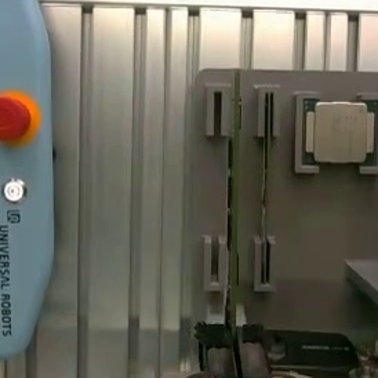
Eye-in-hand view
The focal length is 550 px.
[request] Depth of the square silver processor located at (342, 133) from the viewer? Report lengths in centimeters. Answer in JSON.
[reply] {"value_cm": 38}
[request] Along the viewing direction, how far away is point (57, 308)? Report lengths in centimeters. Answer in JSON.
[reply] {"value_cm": 42}
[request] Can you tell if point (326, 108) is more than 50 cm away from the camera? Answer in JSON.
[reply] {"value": false}
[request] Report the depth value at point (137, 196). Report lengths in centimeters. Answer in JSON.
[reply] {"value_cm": 42}
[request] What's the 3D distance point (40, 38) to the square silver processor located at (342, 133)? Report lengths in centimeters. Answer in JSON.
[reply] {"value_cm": 22}
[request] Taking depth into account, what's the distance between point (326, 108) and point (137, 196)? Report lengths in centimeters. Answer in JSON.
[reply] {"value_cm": 15}
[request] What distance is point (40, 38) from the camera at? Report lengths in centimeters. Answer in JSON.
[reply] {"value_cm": 37}
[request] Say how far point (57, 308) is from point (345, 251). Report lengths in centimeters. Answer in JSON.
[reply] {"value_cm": 22}
